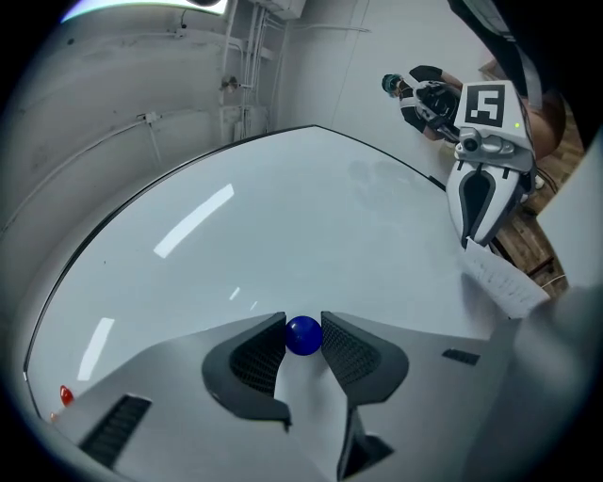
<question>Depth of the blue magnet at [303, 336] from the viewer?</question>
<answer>10.2 centimetres</answer>
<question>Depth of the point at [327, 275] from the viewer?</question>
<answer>13.9 centimetres</answer>
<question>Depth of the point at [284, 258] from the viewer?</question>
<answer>14.2 centimetres</answer>
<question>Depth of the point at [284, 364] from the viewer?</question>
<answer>8.8 centimetres</answer>
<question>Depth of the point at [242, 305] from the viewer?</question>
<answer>10.8 centimetres</answer>
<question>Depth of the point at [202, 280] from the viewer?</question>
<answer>11.1 centimetres</answer>
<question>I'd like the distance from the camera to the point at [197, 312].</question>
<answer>9.5 centimetres</answer>
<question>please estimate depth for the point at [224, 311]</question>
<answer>10.1 centimetres</answer>
